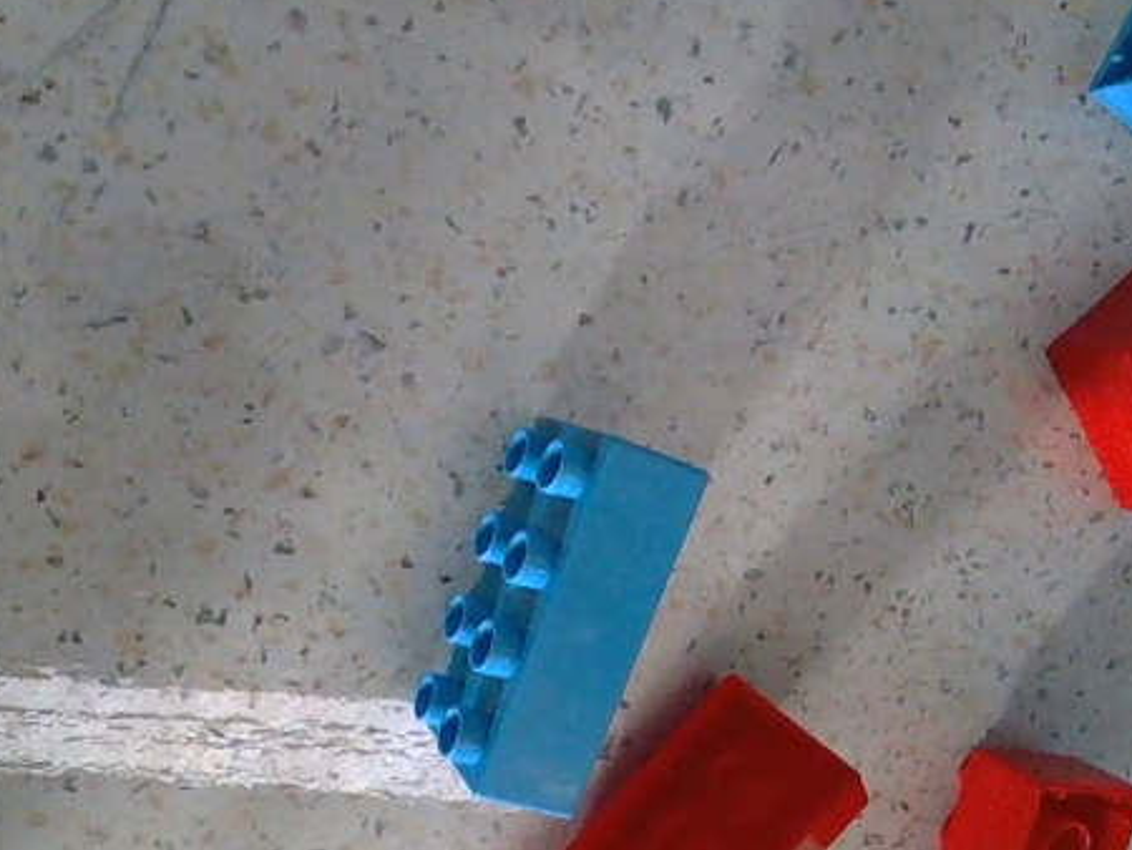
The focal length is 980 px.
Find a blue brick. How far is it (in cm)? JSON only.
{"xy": [579, 549], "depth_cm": 15.7}
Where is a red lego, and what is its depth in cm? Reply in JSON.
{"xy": [735, 805], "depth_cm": 18.6}
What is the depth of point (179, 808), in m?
0.183
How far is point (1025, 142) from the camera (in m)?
0.197
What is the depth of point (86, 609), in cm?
17.0
